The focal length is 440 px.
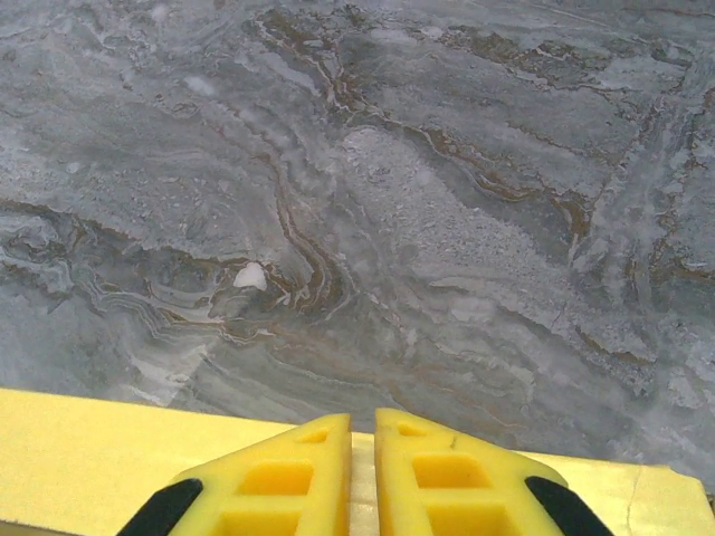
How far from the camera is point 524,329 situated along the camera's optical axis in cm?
23.5

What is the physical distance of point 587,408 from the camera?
21.6cm

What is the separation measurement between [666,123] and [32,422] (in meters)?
0.350

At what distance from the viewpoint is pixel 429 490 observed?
0.062 meters

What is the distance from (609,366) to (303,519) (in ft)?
0.707

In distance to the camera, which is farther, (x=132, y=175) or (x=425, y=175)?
(x=132, y=175)

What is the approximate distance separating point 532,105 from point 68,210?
334 millimetres

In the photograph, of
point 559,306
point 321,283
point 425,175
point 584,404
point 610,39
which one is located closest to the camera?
point 584,404

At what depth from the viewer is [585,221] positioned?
0.840 ft

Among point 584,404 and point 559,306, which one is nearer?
point 584,404

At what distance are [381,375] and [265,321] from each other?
0.076 meters

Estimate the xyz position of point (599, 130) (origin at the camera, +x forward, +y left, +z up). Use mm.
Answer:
(281, -156, 90)

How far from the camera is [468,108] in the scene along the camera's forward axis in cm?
30.1

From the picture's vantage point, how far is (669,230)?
0.247 metres

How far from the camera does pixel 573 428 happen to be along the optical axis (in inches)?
8.38

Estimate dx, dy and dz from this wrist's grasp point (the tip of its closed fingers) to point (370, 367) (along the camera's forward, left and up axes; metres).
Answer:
(0.145, -0.005, -0.019)

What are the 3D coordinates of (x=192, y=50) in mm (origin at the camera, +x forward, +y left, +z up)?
(363, 140, 183)

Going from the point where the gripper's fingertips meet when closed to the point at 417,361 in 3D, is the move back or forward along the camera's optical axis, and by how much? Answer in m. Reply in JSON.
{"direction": "forward", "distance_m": 0.143}

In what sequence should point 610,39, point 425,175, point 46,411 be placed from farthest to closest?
1. point 610,39
2. point 425,175
3. point 46,411

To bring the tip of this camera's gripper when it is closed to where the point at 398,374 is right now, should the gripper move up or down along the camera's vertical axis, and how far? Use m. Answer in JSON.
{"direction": "down", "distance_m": 0.022}

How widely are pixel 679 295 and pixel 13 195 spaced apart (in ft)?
1.461

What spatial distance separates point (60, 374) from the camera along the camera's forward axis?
260 millimetres

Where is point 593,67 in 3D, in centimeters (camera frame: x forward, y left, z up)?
(30.2, -16.4, 14.1)

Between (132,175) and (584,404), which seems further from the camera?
(132,175)

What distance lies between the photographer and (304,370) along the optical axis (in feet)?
0.795

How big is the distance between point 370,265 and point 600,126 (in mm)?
176

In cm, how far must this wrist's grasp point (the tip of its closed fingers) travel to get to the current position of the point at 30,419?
8.4
